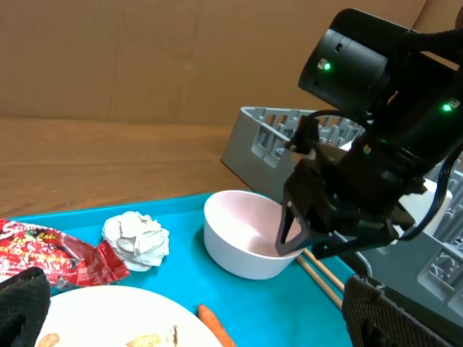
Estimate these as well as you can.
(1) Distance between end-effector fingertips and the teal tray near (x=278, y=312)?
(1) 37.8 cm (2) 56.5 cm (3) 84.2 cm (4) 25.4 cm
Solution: (4) 25.4 cm
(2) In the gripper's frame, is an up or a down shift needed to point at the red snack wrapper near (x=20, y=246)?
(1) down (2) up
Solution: (1) down
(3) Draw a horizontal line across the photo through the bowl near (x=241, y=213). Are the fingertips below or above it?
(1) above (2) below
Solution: (2) below
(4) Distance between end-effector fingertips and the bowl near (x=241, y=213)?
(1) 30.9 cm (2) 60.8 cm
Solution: (1) 30.9 cm
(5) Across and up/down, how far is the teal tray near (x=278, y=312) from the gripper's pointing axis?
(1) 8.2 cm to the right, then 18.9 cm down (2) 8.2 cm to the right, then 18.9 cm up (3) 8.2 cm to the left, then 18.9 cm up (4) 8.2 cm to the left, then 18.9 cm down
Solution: (1) 8.2 cm to the right, then 18.9 cm down
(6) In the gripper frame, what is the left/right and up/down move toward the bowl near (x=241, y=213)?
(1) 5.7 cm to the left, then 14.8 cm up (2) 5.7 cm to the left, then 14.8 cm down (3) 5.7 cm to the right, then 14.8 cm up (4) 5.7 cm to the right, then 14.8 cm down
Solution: (4) 5.7 cm to the right, then 14.8 cm down
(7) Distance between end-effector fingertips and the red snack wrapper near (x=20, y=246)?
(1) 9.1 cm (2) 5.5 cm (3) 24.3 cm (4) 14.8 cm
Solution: (3) 24.3 cm
